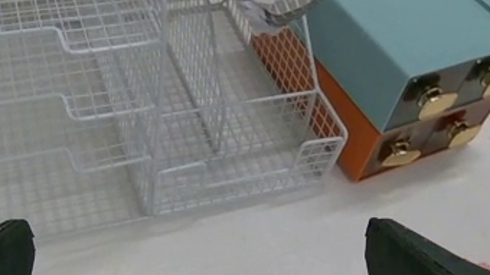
> I want to add a text label beside the gold knob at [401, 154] on its side facing the gripper. Should it go to the right or left of the gold knob?
left
> Swinging the camera left or right would put the gold knob closer to the centre of view. Which is it?
right
> Which side of the image, right or left, is farther from the teal drawer box at [417, 45]?
left
